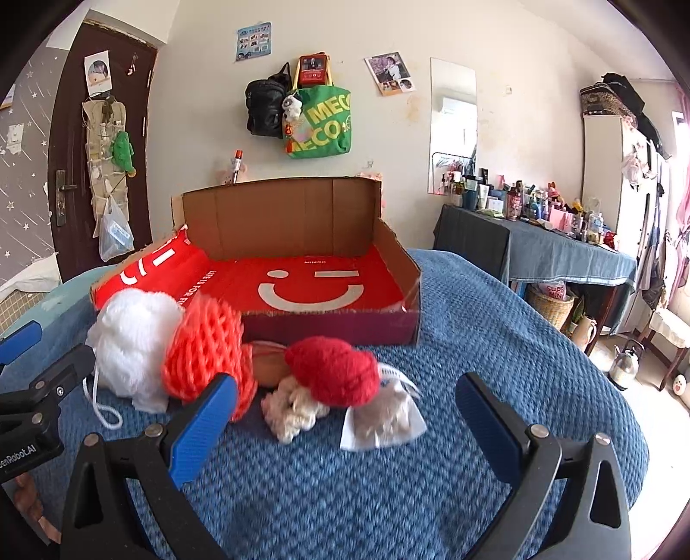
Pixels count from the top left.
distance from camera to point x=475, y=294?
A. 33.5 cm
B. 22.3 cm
A.
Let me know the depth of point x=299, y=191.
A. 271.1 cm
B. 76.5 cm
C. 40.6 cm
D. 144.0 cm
C.
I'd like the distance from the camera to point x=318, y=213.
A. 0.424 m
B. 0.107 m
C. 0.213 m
A.
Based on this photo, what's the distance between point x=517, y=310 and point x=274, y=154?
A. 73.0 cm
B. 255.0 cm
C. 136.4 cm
C.
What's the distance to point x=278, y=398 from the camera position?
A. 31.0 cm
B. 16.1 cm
B.
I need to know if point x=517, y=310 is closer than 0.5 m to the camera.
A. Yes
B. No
A.
